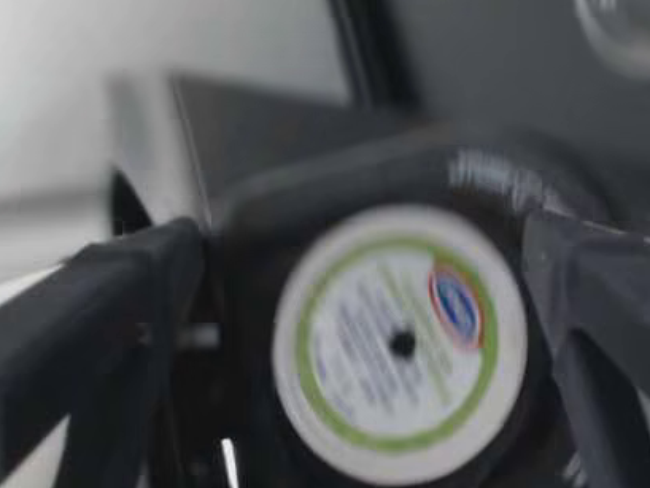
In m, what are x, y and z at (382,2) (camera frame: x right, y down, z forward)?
(0.037, -0.158, 0.653)

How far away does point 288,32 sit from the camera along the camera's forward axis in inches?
27.81

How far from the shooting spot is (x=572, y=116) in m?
0.516

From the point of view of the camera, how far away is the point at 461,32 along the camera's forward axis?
0.588 meters

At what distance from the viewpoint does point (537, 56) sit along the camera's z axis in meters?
0.536

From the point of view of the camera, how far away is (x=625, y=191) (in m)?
0.414

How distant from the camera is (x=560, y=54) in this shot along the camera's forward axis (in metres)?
0.523

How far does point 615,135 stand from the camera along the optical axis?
49.3 centimetres

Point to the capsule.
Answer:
(401,344)

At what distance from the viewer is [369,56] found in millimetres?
654

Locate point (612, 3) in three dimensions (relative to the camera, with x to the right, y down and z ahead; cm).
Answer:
(12.3, -10.3, 42.5)
